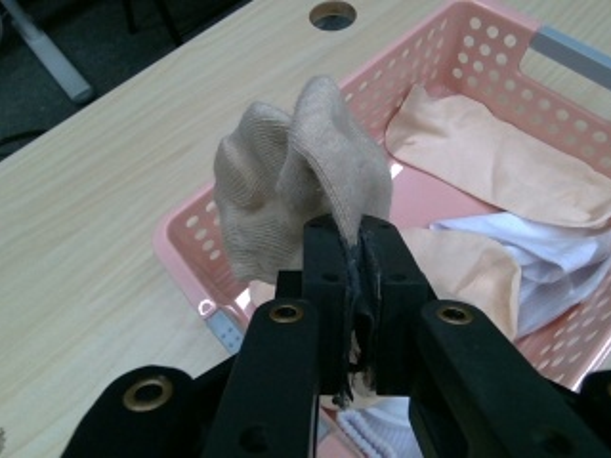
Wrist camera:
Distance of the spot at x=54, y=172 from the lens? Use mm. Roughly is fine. About 366 mm
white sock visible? Yes
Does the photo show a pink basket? Yes
